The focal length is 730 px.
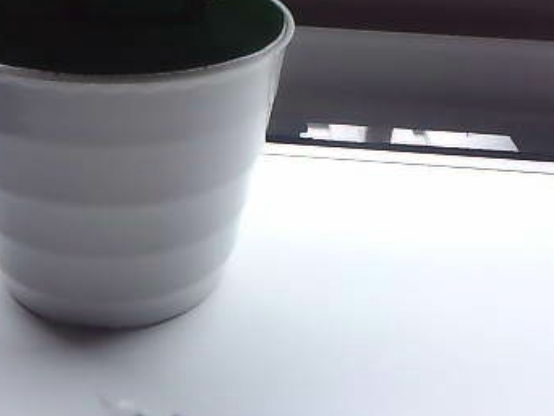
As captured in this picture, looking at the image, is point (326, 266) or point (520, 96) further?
point (520, 96)

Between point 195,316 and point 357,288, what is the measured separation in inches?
3.31

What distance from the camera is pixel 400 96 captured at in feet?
1.91

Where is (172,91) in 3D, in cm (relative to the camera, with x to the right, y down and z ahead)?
(-3.8, -4.2, 26.2)

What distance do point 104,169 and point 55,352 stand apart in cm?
9.5

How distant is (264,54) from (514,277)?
195 millimetres

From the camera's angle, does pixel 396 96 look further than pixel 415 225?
Yes

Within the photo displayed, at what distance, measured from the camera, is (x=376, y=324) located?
356mm

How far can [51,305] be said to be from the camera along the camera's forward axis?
12.89 inches

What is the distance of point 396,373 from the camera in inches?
12.97

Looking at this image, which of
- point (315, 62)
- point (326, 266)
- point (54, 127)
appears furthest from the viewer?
point (315, 62)

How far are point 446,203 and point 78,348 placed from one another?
0.24 m

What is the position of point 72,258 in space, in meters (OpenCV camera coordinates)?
(-0.086, 0.021, 0.306)

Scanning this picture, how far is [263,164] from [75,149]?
221 mm

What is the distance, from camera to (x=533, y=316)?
371 millimetres

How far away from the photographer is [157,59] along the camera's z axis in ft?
0.93

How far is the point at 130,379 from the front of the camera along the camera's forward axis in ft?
1.02

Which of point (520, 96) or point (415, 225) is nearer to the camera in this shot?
point (415, 225)

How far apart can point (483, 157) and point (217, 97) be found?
0.940 feet

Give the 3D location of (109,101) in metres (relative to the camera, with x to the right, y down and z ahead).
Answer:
(-0.060, -0.038, 0.256)

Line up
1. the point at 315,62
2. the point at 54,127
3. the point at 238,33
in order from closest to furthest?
the point at 54,127 → the point at 238,33 → the point at 315,62

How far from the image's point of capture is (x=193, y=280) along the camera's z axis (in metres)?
0.34

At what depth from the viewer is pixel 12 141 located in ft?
0.89
